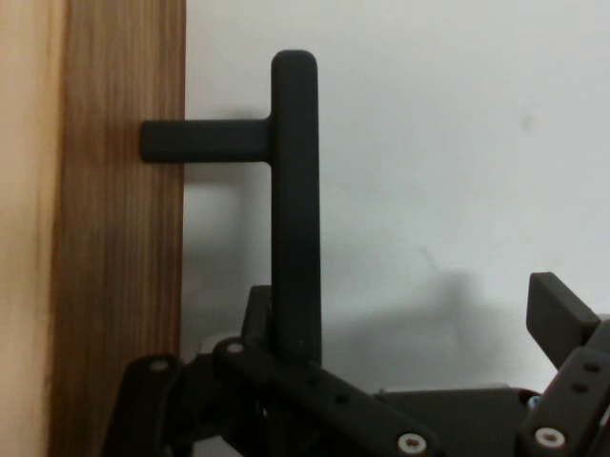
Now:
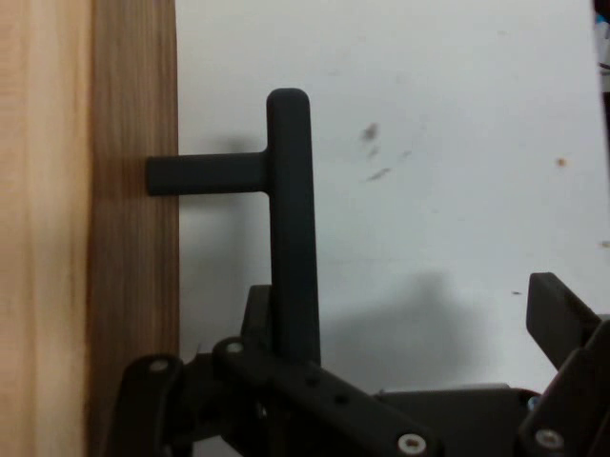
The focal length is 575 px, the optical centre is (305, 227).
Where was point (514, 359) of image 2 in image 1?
out of view
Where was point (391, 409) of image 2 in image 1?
on the gripper
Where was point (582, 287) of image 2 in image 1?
out of view
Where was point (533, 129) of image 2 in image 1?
out of view
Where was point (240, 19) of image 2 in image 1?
out of view
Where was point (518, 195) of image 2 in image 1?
out of view
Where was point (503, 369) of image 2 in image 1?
out of view
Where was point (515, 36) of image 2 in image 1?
out of view
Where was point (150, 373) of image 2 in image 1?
on the gripper
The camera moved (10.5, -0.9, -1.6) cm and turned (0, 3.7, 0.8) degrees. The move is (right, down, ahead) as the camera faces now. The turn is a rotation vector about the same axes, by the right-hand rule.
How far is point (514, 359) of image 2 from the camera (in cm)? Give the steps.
Same point in image 1: out of view, so can't triangulate
Estimated depth ≈ 24.5 cm
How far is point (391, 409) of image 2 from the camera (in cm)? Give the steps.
Same point in image 1: it moves with the camera, so can't triangulate
Estimated depth ≈ 10.1 cm
